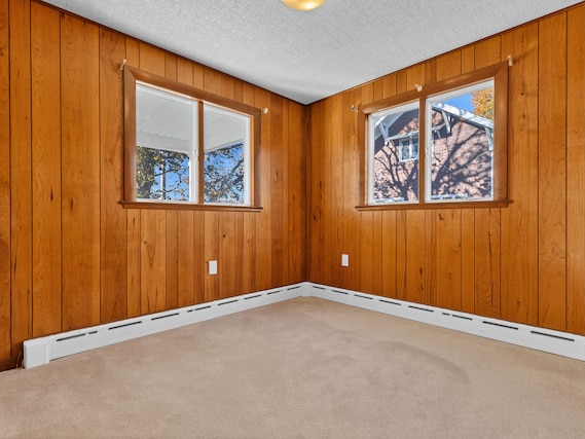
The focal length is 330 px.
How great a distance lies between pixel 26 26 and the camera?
202 cm

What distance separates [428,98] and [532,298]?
1.77m

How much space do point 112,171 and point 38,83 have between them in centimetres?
66

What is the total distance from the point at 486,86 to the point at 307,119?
6.17ft

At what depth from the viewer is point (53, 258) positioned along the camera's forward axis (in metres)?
2.12

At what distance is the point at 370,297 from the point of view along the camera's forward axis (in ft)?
10.5

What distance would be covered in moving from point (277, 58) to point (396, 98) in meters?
1.14

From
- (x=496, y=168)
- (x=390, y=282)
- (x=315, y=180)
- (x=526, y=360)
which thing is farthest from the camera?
(x=315, y=180)

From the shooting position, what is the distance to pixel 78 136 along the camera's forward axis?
2.23 meters

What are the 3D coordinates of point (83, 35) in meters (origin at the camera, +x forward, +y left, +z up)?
(2.24, 1.42, 1.25)

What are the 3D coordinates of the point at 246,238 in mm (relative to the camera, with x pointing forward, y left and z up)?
(3275, 460, -184)

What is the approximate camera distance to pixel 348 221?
345cm

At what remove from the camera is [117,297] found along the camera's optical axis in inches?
94.3

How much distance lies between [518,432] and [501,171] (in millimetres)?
1710

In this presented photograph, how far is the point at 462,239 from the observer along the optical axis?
261 centimetres

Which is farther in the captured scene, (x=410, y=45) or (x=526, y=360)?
(x=410, y=45)

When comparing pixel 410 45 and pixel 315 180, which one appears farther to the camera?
pixel 315 180

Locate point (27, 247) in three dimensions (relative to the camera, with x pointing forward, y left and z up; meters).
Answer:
(2.03, 1.62, -0.17)

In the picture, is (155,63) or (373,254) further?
(373,254)

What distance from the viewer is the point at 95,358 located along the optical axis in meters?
2.08

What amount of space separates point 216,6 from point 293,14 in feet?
1.64

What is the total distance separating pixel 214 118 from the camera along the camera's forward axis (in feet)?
10.5

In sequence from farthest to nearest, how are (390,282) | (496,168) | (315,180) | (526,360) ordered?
(315,180), (390,282), (496,168), (526,360)
